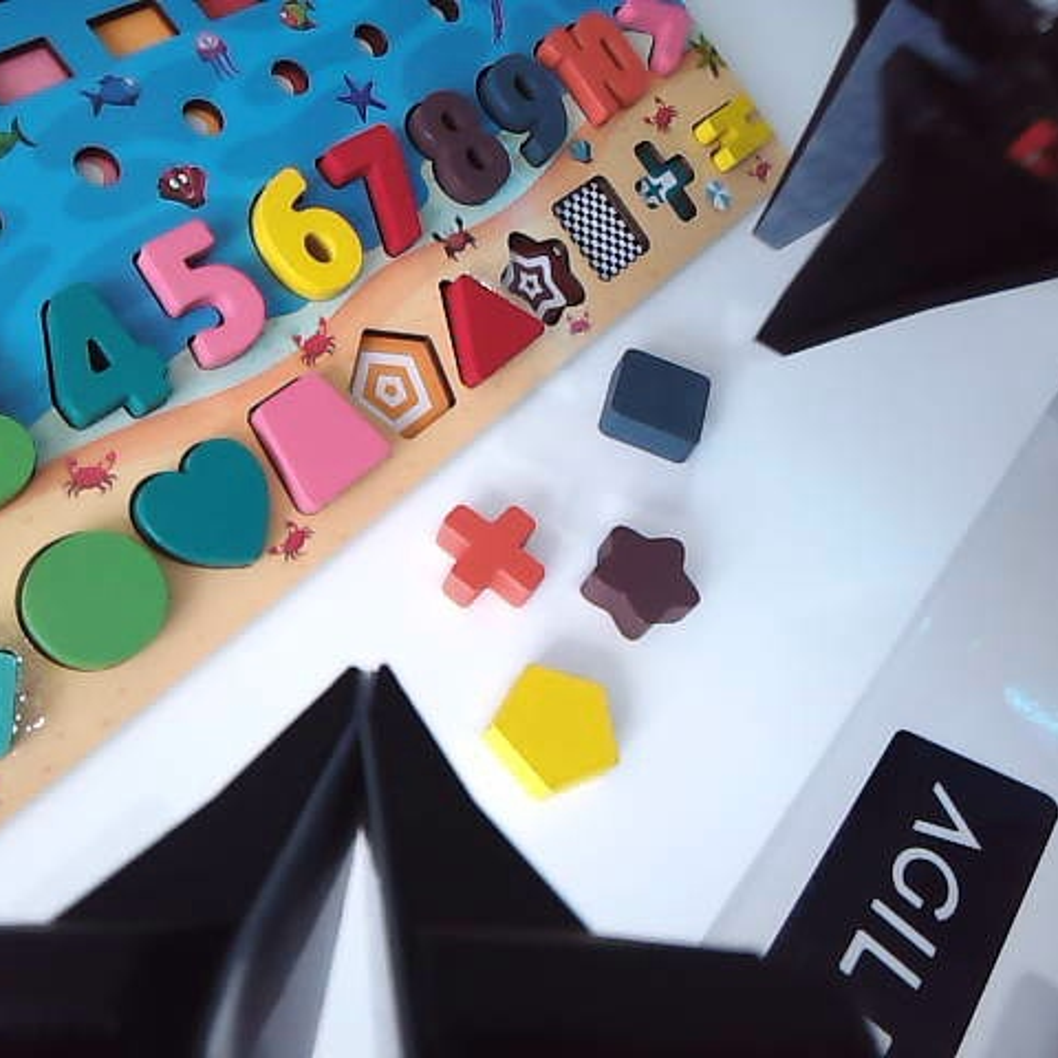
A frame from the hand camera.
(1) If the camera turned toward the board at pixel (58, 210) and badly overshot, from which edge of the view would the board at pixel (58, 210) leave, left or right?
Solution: Right
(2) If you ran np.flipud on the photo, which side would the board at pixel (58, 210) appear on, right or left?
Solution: Left
